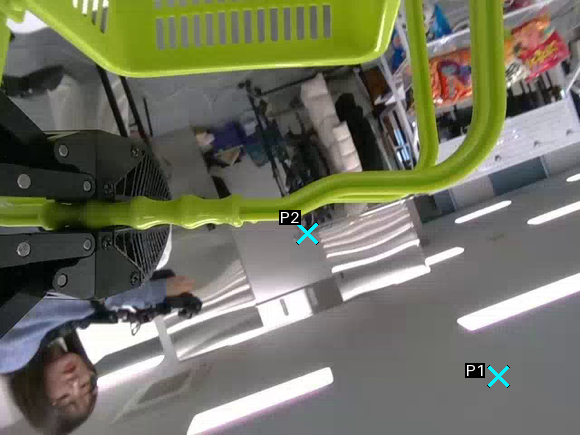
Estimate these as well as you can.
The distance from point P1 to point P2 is 1.88 meters.
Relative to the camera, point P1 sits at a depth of 2.20 meters.
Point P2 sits 3.46 meters from the camera.
